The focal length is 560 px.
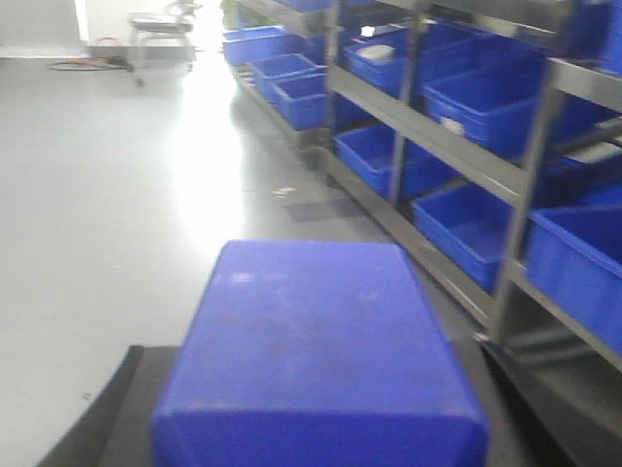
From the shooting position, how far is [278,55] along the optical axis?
3632 mm

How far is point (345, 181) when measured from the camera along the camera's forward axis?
8.056ft

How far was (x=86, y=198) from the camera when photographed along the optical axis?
2.43 metres

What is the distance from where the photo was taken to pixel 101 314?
1728 mm

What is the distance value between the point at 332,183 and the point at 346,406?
262.4 cm

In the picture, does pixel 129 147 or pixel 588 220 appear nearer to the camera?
pixel 588 220

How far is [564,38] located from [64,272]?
1.64 meters

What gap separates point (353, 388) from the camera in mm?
78

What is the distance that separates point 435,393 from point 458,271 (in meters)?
1.73

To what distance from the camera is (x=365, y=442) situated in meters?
0.07

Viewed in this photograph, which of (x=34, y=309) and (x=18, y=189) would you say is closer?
(x=34, y=309)

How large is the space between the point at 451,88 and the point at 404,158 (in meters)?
0.34

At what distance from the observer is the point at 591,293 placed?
1181mm

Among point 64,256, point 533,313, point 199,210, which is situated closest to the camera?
point 533,313

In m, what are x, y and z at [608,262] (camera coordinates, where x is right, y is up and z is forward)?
(0.582, -0.057, 1.113)

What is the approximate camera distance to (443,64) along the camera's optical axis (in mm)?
1951

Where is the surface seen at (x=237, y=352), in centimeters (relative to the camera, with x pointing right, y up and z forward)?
(-1.1, -1.8, 8.5)

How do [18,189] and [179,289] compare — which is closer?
[179,289]

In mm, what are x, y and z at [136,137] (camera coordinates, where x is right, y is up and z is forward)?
(-968, 535, 3128)

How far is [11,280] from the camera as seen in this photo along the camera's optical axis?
6.114 ft

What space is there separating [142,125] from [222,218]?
4.211ft

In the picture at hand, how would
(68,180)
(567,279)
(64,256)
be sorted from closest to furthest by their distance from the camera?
(567,279) < (64,256) < (68,180)

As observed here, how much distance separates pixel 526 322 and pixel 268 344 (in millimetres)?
1669
